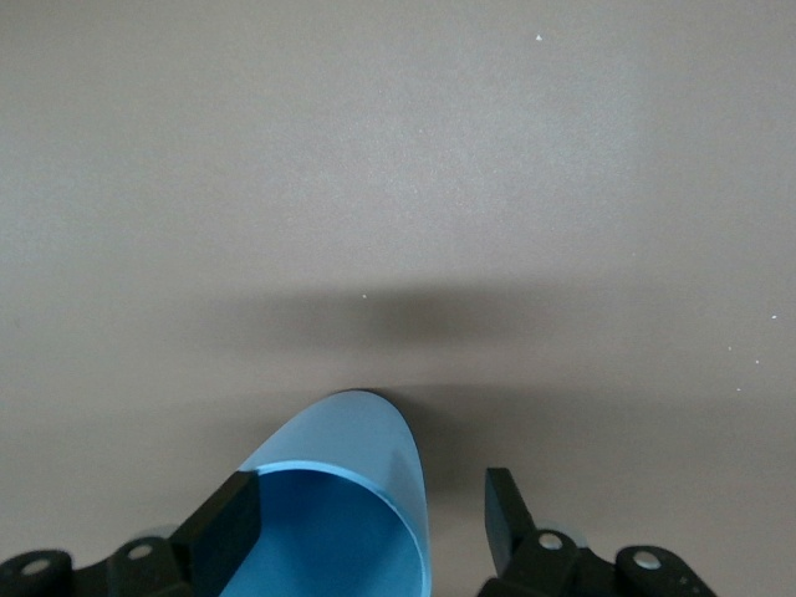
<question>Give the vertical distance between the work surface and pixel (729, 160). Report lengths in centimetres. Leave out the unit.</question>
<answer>0.0</answer>
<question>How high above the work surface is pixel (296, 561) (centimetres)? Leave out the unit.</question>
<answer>7.1</answer>
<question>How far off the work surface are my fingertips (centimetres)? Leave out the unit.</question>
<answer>8.9</answer>
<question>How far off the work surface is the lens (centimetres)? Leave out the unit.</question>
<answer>24.0</answer>
